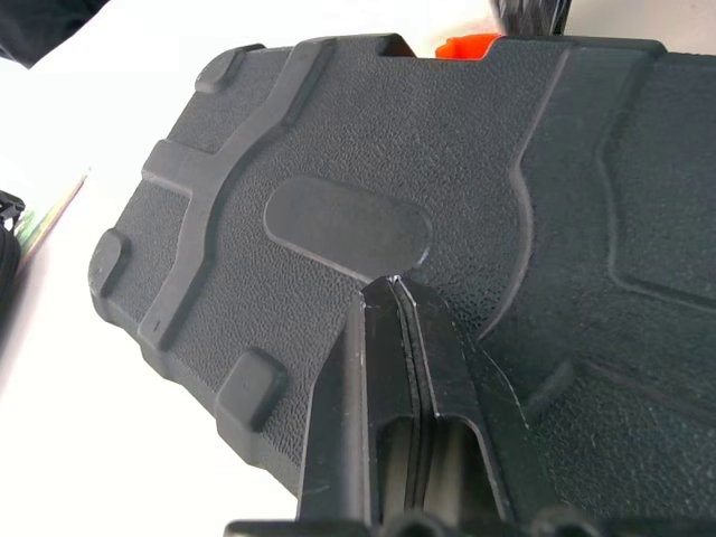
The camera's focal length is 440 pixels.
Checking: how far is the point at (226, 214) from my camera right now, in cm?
14.6 centimetres.
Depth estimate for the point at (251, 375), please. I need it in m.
0.117 metres.
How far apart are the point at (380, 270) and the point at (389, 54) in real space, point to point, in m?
0.079 metres.
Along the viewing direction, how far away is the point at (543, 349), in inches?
3.4 inches.
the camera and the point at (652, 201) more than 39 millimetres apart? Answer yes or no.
Yes.
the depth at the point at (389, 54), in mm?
144 millimetres.
